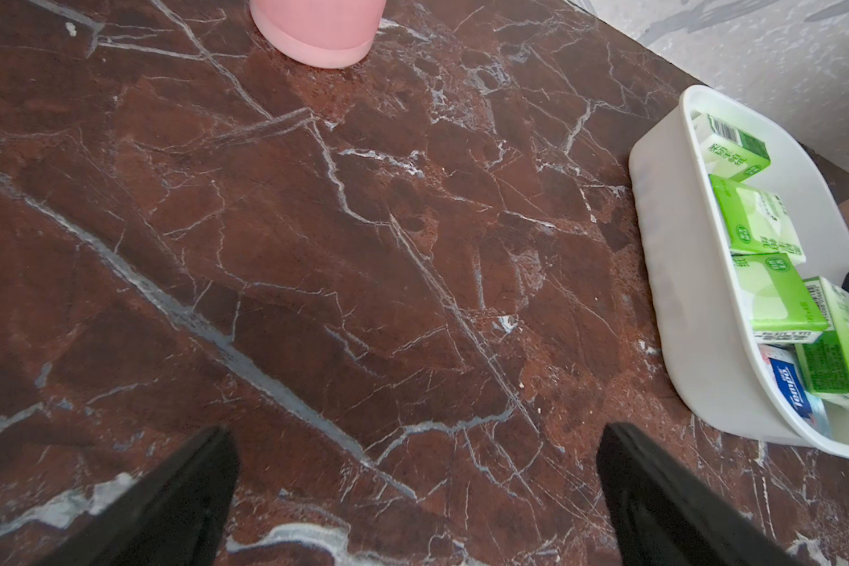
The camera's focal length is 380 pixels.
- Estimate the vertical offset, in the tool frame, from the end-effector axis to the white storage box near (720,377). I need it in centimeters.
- 8 centimeters down
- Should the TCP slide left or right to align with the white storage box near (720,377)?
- right
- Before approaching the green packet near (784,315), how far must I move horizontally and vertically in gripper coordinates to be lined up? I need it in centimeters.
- 24 centimeters to the right, 7 centimeters down
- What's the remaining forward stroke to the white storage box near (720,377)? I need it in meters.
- about 0.10 meters
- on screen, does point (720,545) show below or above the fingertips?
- below
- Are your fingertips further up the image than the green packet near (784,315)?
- no
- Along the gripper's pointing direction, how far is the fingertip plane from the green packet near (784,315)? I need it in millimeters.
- about 131 millimeters
